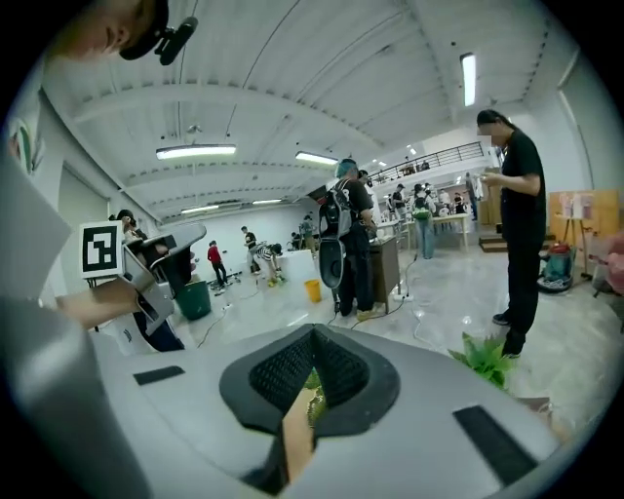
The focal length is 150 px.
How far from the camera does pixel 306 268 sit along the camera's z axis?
361.6cm

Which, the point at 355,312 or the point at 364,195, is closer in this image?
the point at 364,195

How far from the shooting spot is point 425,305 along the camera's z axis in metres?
1.336

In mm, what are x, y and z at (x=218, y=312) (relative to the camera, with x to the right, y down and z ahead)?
(-1765, 1131, 2350)

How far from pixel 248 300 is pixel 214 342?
1257mm

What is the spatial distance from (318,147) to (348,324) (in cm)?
354.6

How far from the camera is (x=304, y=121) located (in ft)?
6.644

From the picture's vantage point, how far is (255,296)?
286.0 centimetres

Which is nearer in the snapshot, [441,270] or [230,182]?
[441,270]

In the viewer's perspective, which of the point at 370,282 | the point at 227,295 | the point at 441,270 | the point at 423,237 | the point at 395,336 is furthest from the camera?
the point at 227,295

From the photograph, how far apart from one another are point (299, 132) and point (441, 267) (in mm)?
3473

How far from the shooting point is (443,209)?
2607 mm

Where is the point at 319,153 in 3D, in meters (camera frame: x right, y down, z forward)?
(0.131, -2.468, 3.316)

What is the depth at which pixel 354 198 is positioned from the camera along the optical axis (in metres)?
1.171

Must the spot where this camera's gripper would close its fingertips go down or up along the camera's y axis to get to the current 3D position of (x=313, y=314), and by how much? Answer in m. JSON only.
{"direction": "down", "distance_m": 0.758}

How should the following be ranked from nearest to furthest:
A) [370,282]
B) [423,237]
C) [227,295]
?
[370,282]
[423,237]
[227,295]

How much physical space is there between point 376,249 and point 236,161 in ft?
10.737

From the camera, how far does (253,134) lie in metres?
2.047

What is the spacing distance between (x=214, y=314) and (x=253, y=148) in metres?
3.254

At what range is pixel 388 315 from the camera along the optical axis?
140.2 centimetres

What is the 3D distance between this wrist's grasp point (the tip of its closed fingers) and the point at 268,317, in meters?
2.150

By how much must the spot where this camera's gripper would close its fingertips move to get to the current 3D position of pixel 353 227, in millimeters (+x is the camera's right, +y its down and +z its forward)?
(339, -255, 1107)

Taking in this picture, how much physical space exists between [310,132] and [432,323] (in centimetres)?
342.0

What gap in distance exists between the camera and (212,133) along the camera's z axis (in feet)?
5.357

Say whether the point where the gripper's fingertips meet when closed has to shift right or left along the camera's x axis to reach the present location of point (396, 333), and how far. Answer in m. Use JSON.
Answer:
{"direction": "right", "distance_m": 0.740}

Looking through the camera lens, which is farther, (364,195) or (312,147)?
(312,147)

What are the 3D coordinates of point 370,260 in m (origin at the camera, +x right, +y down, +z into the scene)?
(0.520, 0.086, 1.322)
